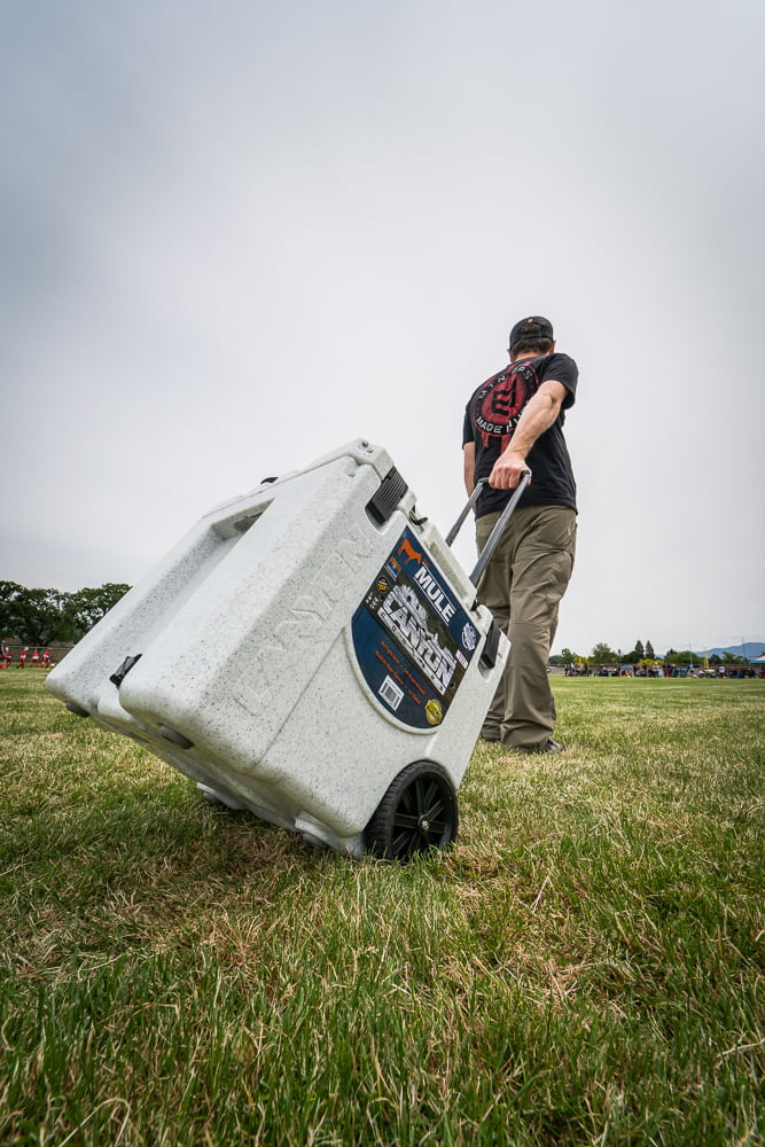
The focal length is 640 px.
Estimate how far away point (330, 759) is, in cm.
117.7
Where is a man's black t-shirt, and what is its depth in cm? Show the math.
Position in the image: (504, 421)
Edges: (522, 359), (523, 505)
Apparent size = √((523 - 522)² + (505 - 359)²) = 146 px
Actual size ≈ 55.2 cm
Distance from the camera = focal length × actual size / apparent size = 640 × 55.2 / 146 = 242.0 cm
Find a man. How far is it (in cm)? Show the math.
Position in the image: (531, 529)
Edges: (524, 319), (524, 749)
Apparent size = 749 - 319 = 430 px
Actual size ≈ 159.4 cm
Distance from the camera = focal length × actual size / apparent size = 640 × 159.4 / 430 = 237.2 cm
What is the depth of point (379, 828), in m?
1.236
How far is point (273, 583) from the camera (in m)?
1.115
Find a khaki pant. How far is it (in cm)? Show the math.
Position in the image: (527, 616)
Edges: (517, 747), (533, 506)
Apparent size = √((533 - 517)² + (747 - 506)²) = 242 px
Actual size ≈ 89.0 cm
Distance from the camera = focal length × actual size / apparent size = 640 × 89.0 / 242 = 235.4 cm
